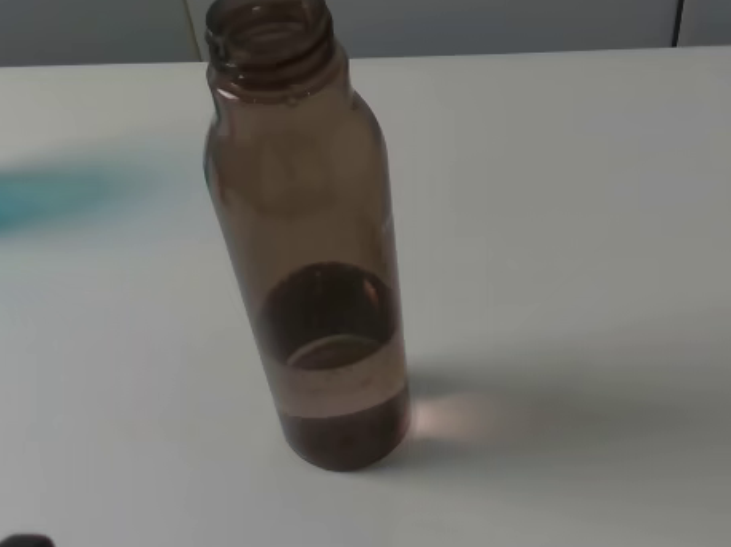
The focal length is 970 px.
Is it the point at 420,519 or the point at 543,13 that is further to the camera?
the point at 543,13

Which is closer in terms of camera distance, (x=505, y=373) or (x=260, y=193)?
(x=260, y=193)

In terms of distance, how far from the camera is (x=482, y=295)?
20.24 inches

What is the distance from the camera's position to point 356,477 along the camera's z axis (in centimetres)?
43.1

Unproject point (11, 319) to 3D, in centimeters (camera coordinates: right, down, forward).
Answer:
(-19.1, 2.5, 53.8)

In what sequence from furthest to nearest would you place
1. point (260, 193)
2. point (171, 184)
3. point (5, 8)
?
point (5, 8) → point (171, 184) → point (260, 193)

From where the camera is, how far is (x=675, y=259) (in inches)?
20.49

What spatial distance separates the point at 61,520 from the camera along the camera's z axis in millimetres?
435

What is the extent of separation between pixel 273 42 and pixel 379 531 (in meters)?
0.212

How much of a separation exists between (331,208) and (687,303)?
249 millimetres

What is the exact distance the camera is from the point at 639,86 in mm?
632

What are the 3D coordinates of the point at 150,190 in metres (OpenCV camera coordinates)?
(-0.130, -0.050, 0.603)

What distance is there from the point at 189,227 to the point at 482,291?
180 mm

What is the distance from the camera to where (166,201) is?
23.37 inches

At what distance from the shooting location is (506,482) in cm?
42.0

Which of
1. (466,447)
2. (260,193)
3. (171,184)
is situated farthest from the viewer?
(171,184)

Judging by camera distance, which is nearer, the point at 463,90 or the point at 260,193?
the point at 260,193

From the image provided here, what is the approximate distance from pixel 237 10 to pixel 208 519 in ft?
0.732

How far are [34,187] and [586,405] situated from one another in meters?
0.364

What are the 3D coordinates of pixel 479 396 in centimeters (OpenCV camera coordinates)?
(5.5, 5.9, 46.1)

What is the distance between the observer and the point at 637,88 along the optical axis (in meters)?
0.631

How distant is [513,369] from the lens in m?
0.472

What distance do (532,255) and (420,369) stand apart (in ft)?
0.336
